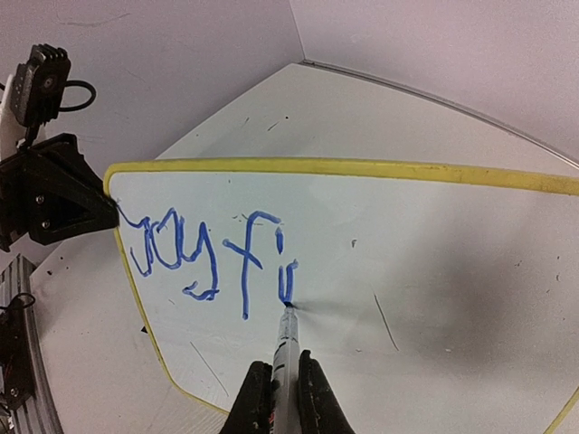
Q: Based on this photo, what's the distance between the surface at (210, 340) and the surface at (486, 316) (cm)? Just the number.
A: 16.4
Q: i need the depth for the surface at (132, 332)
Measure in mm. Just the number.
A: 329
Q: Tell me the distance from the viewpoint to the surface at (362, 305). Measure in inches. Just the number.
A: 5.2
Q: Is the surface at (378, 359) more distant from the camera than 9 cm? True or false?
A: true
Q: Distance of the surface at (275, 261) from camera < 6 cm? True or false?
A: false
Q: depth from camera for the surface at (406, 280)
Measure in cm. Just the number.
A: 12.0
